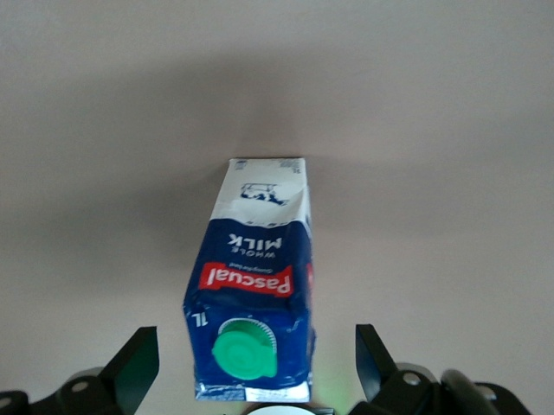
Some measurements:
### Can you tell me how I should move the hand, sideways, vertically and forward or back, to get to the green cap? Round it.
left: 1cm / down: 1cm / forward: 0cm

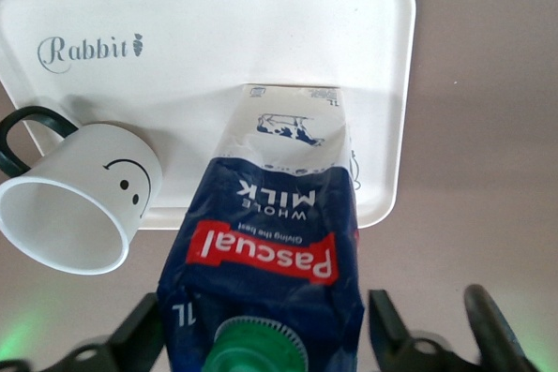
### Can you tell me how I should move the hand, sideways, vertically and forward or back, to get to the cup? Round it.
left: 17cm / up: 1cm / forward: 13cm

